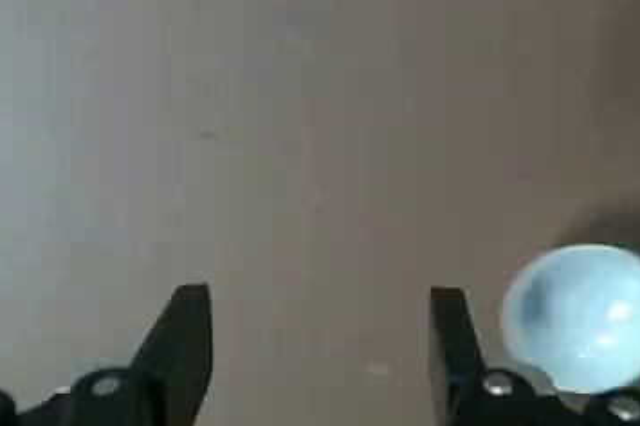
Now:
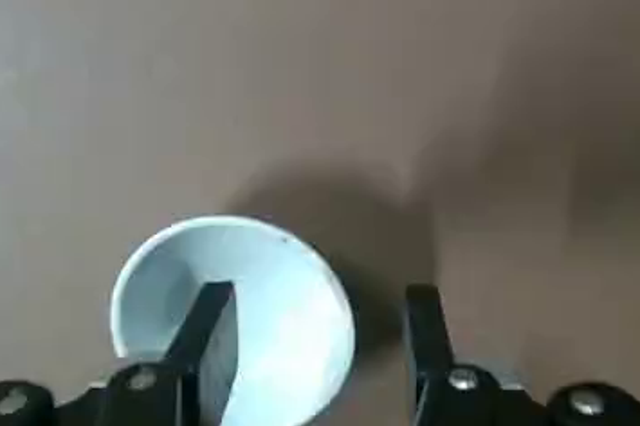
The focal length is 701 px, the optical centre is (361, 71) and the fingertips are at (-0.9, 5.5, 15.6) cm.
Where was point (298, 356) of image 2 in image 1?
[638, 330]
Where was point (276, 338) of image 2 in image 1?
[615, 324]
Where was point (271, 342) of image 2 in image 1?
[616, 324]
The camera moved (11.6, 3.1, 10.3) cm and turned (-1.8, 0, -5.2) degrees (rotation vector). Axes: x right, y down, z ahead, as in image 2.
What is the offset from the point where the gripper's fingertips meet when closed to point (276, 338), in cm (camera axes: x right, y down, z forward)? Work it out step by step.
Match in image 1: (615, 324)
Lens distortion: small
Without the rotation = (615, 324) rotated by (1.8, 0, 5.2) degrees = (589, 321)
Parallax in x = 589 - 276 = 313 px
Pixels from centre = 589 - 361 = 228 px
Depth = (focal length * move right - pixels from centre * move ahead) / parallax = (701 * 11.6 - 228 * 10.3) / 313 = (8131.6 - 2348.4) / 313 = 5783.2 / 313 = 18.5 cm
Right of the camera = (x - centre x) * depth / focal length = (276 - 361) * 18.5 / 701 = -2.2 cm
Down from the camera = (y - centre y) * depth / focal length = (338 - 71) * 18.5 / 701 = 7.0 cm
From the fingertips = (right, down, depth) - fingertips = (-2.2, 7.0, 18.5) - (-0.9, 5.5, 15.6) = (-1.3, 1.5, 2.9) cm
Would the fingertips close on that exact spot? no
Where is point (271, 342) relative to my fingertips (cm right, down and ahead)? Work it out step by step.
Match in image 1: (616, 324)
Lens distortion: small
Without the rotation = (616, 324) rotated by (1.8, 0, 5.2) degrees = (590, 321)
Parallax in x = 590 - 271 = 319 px
Pixels from centre = 590 - 361 = 229 px
Depth = (focal length * move right - pixels from centre * move ahead) / parallax = (701 * 11.6 - 229 * 10.3) / 319 = (8131.6 - 2358.7) / 319 = 5772.9 / 319 = 18.1 cm
Right of the camera = (x - centre x) * depth / focal length = (271 - 361) * 18.1 / 701 = -2.3 cm
Down from the camera = (y - centre y) * depth / focal length = (342 - 71) * 18.1 / 701 = 7.0 cm
From the fingertips = (right, down, depth) - fingertips = (-2.3, 7.0, 18.1) - (-0.9, 5.5, 15.6) = (-1.4, 1.5, 2.5) cm
Would the fingertips close on that exact spot? no
